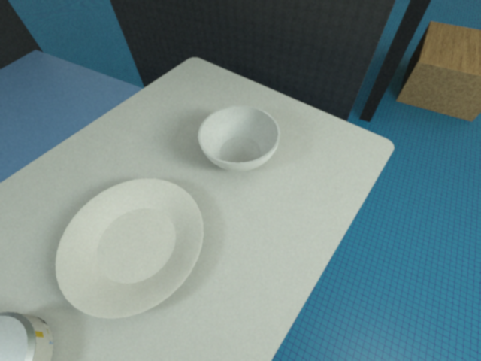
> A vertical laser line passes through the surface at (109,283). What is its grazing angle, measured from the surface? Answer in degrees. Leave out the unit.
65
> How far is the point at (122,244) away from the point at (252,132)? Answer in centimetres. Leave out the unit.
24
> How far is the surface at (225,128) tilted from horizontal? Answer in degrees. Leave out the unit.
51
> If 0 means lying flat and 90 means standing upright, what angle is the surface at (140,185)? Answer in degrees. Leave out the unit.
26
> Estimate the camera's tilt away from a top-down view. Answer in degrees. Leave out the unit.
35
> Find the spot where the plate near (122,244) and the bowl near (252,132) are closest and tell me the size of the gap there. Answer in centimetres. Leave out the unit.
5
